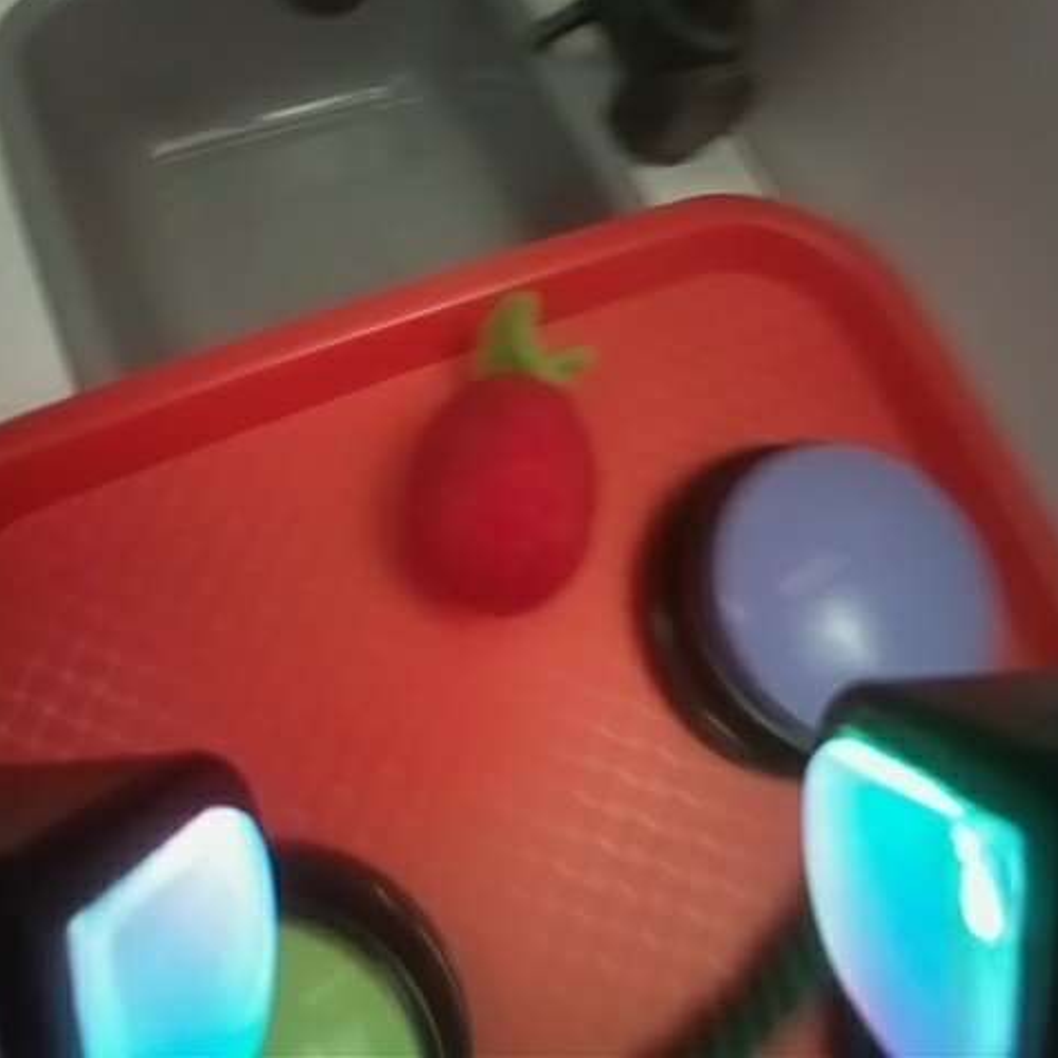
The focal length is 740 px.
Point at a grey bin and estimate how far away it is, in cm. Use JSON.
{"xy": [295, 159], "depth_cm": 26.4}
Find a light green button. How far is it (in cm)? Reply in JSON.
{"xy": [353, 1003], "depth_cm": 12.6}
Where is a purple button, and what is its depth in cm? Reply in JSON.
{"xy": [849, 586], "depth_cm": 16.0}
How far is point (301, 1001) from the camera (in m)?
0.123
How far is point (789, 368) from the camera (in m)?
0.212
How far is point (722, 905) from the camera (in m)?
0.169
